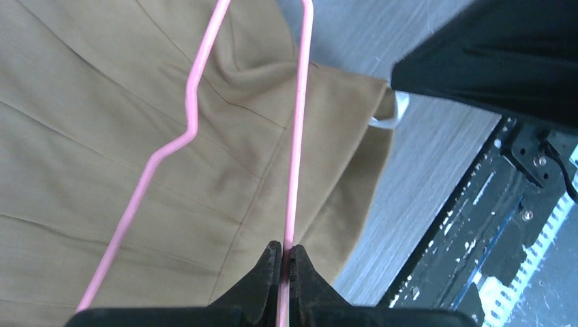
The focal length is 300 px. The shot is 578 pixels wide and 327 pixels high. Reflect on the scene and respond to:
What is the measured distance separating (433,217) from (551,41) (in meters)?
0.196

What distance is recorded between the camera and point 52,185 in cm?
17.2

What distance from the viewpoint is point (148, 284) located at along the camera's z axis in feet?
0.659

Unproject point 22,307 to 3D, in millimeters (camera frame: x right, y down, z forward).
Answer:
(-160, 86, 176)

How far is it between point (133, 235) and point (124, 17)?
0.135 metres

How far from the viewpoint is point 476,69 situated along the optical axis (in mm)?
113

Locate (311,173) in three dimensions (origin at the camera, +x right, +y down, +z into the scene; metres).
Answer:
(0.016, 0.005, 0.205)

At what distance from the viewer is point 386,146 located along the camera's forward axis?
22.4cm

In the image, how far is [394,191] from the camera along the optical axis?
0.838ft

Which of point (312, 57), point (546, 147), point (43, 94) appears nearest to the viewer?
point (43, 94)

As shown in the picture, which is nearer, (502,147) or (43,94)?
(43,94)

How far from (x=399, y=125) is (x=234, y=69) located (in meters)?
0.140

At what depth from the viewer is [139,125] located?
7.17 inches

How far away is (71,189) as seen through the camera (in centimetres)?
17.6

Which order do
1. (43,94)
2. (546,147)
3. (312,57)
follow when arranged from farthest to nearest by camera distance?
(546,147) > (312,57) > (43,94)

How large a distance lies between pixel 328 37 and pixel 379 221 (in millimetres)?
157

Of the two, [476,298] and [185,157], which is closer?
[185,157]

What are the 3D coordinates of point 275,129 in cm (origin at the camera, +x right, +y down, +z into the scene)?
(-0.9, -2.5, 20.2)

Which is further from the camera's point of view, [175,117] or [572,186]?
[572,186]

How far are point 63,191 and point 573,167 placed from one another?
0.447 metres

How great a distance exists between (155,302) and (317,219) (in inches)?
5.12

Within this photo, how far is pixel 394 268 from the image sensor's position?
27.0 centimetres

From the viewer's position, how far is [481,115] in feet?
0.869
